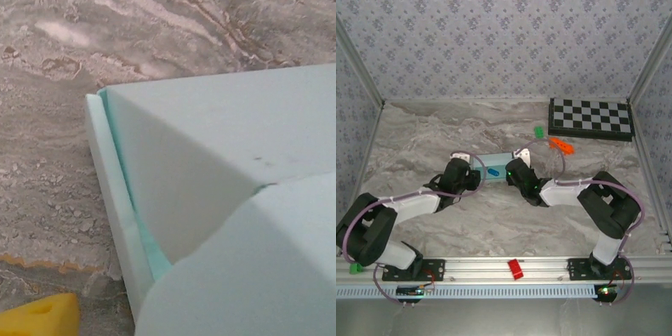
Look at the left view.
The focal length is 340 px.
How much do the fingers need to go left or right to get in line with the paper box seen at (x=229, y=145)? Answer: Around 0.020 m right.
